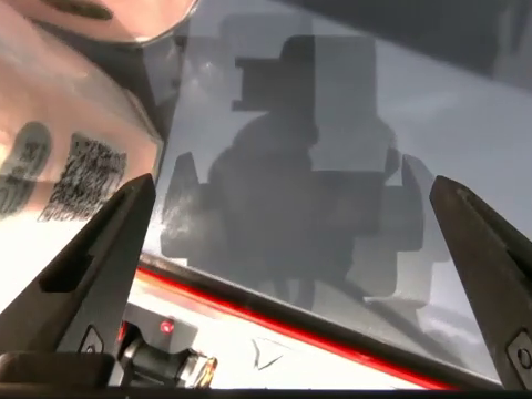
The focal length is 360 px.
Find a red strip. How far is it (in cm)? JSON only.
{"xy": [147, 277], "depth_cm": 17.1}
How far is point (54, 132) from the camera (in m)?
0.10
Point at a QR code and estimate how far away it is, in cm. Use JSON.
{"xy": [85, 186], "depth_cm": 11.3}
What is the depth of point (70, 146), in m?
0.10
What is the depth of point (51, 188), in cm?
10.0
